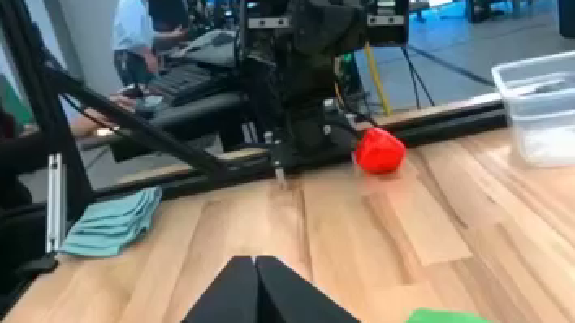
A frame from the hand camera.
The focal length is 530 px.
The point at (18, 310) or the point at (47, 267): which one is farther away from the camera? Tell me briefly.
I'd go with the point at (47, 267).
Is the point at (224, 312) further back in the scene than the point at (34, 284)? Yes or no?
no
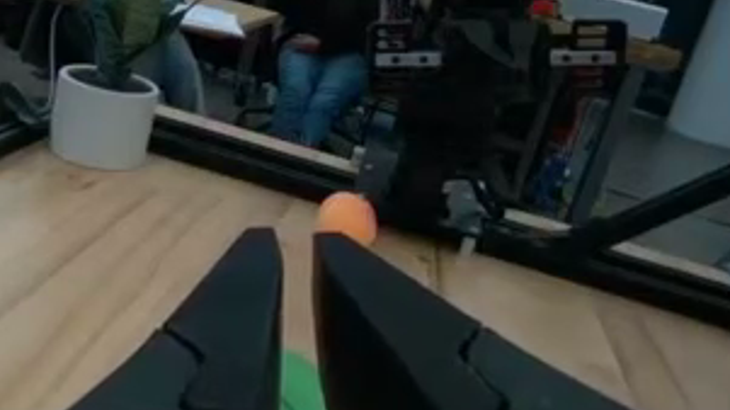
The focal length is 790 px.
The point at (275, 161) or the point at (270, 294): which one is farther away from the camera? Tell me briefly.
I'd go with the point at (275, 161).
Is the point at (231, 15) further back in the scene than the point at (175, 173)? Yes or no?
yes
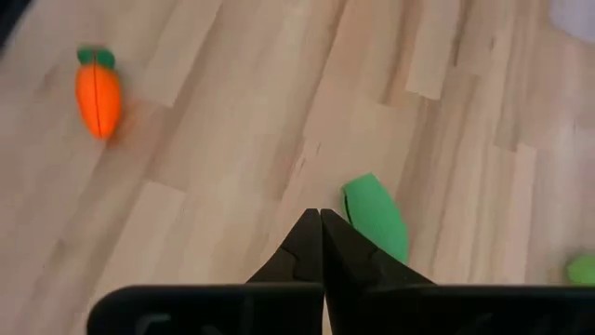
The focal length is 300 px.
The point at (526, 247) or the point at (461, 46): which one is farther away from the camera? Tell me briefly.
I'd go with the point at (461, 46).
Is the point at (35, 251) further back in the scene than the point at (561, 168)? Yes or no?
no
